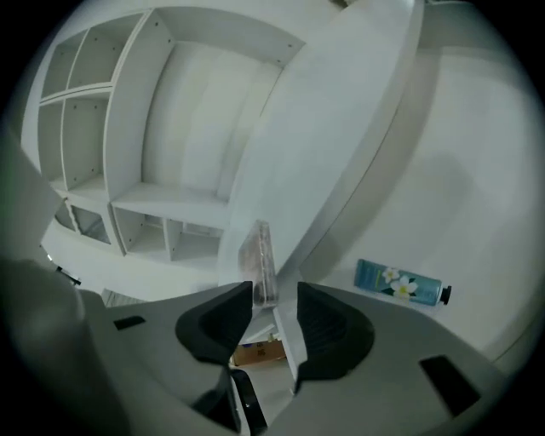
Query: what depth is the spot at pixel x=168, y=196 at
A. 47.9 centimetres
B. 30.9 centimetres
C. 12.9 centimetres
D. 20.0 centimetres
Result: A. 47.9 centimetres
Query: If I'm looking through this camera, how far away is the spot at pixel x=158, y=267?
A. 124.4 centimetres
B. 54.1 centimetres
C. 82.1 centimetres
Result: C. 82.1 centimetres
Query: How far away does the spot at pixel x=205, y=296 sit from the point where this was shot?
A. 39.3 centimetres
B. 21.5 centimetres
C. 6.5 centimetres
D. 11.8 centimetres
Result: C. 6.5 centimetres
Query: Depth to the spot at pixel x=210, y=195, please.
A. 263.8 centimetres
B. 129.2 centimetres
C. 63.3 centimetres
Result: C. 63.3 centimetres
Query: From where this photo was taken, how far away is the spot at pixel x=299, y=137?
A. 11.6 centimetres
B. 21.8 centimetres
C. 6.2 centimetres
Result: A. 11.6 centimetres
Query: How far back from the lens is the spot at pixel x=218, y=106?
A. 42.0 centimetres
B. 26.4 centimetres
Result: A. 42.0 centimetres
Query: Where along the depth axis is the spot at pixel x=244, y=180, counting from the camera?
A. 75.7 centimetres
B. 36.1 centimetres
C. 52.3 centimetres
Result: B. 36.1 centimetres
